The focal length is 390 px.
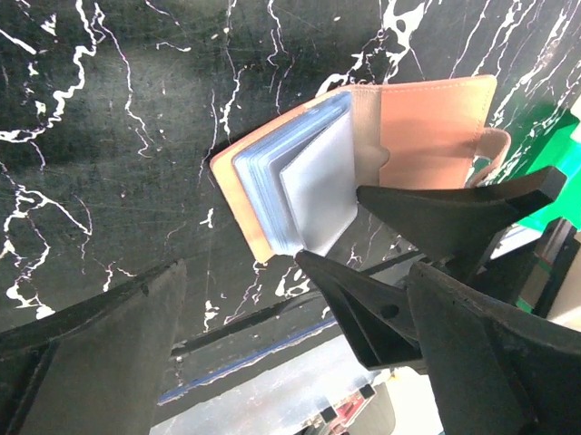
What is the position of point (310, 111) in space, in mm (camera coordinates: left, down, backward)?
(-10, -56, -206)

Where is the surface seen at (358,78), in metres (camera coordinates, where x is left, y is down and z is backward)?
(-0.037, -0.075, -0.212)

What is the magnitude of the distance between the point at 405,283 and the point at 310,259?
0.986 feet

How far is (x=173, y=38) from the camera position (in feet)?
0.489

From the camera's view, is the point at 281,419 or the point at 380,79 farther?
the point at 281,419

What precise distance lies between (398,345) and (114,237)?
0.158 metres

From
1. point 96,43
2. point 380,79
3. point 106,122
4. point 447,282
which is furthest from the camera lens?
point 380,79

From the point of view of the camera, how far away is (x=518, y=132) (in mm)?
369

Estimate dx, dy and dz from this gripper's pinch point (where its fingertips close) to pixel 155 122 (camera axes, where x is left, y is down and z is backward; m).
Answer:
(0.059, -0.060, -0.021)

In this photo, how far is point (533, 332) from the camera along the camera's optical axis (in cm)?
7.6

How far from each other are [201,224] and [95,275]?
0.063 m

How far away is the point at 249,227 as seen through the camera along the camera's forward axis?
24.5 centimetres

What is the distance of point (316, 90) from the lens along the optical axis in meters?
0.203

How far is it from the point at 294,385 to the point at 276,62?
1.635ft

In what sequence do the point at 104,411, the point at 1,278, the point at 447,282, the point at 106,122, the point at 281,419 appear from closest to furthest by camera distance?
the point at 104,411
the point at 447,282
the point at 106,122
the point at 1,278
the point at 281,419

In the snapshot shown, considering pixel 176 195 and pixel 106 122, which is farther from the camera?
pixel 176 195

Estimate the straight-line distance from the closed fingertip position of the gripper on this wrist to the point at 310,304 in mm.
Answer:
263

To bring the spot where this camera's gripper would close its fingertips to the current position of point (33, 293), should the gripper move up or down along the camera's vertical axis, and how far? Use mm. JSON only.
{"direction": "down", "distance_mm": 19}

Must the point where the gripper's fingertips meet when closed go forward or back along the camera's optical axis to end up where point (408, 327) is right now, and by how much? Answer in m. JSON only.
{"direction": "forward", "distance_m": 0.024}

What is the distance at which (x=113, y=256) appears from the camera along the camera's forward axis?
0.211 metres

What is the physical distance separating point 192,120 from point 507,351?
151 millimetres

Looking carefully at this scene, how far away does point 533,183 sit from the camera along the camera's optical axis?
185mm

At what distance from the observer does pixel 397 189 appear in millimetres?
242

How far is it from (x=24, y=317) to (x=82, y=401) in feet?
0.528

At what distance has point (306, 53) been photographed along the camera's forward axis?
18.5cm

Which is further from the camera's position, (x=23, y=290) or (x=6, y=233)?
(x=23, y=290)

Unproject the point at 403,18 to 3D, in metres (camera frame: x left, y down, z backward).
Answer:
(-0.058, -0.102, -0.200)
